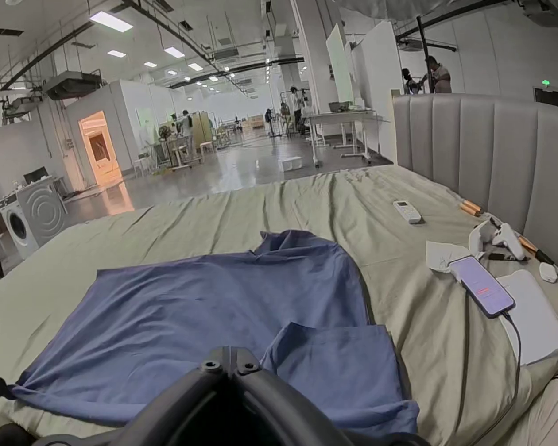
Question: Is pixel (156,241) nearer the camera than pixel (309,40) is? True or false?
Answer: True.

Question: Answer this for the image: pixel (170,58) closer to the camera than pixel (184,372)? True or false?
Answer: False.

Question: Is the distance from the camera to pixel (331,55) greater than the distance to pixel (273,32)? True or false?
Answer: False.

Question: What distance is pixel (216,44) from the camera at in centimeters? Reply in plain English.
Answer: Somewhere near 666 cm.

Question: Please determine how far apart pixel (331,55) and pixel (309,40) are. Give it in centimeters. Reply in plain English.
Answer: About 165 cm apart.

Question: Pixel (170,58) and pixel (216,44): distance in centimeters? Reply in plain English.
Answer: roughly 156 cm

